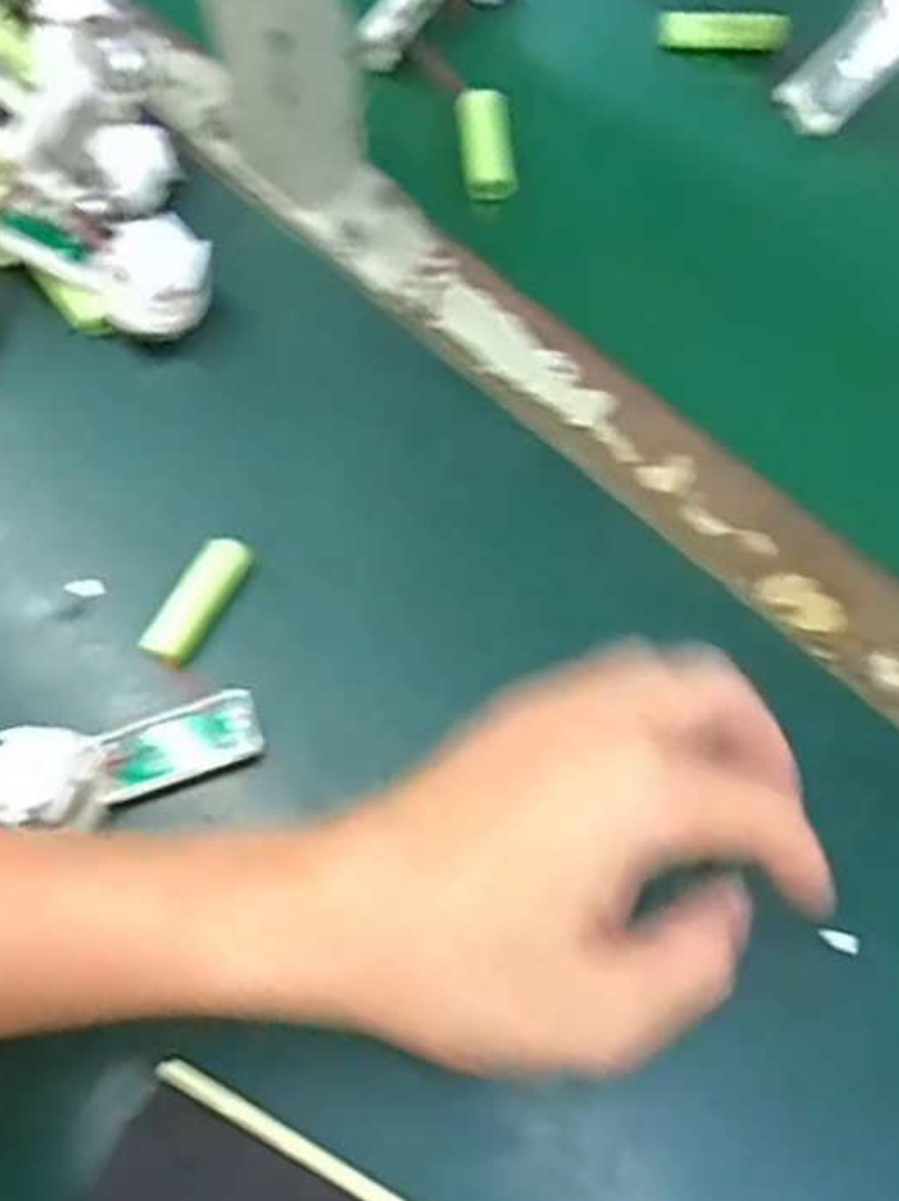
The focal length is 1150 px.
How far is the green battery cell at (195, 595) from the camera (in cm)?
42.5
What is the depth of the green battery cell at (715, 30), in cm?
52.0
